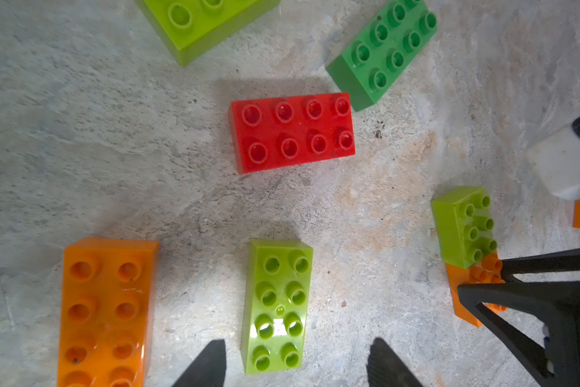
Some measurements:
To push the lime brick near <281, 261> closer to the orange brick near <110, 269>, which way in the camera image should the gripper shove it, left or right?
left

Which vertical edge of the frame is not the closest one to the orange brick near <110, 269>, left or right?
right

